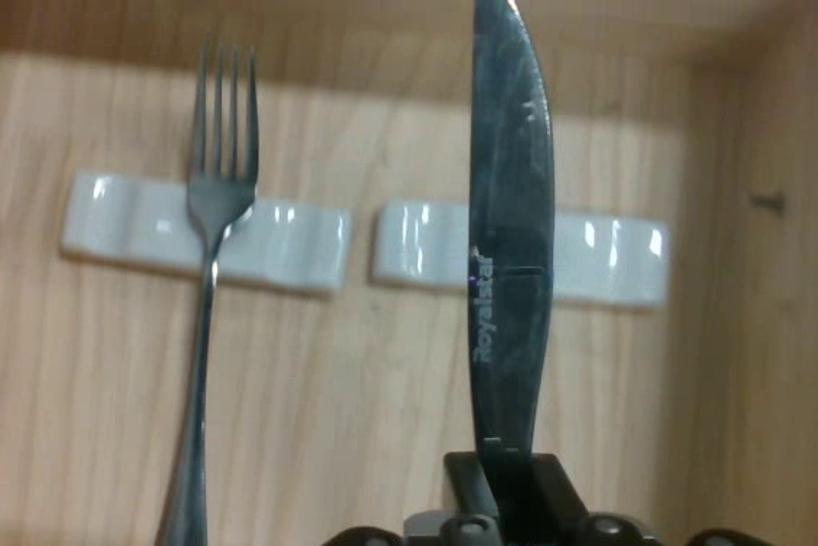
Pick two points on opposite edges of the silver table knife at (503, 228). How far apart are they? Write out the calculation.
Actual size ≈ 1.7 cm
Edge pixels: (468, 228), (553, 228)
Size in the image = 553 − 468 = 85 px
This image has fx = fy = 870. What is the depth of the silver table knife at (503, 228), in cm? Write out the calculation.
Depth = focal length × actual size ÷ size in the image = 870 × 1.7 ÷ 85 = 17.4 cm
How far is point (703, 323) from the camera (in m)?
0.35
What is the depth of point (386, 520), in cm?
34.5
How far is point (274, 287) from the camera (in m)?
0.35
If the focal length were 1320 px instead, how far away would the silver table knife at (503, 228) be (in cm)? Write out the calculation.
Depth = focal length × actual size ÷ size in the image = 1320 × 1.7 ÷ 85 = 26.4 cm
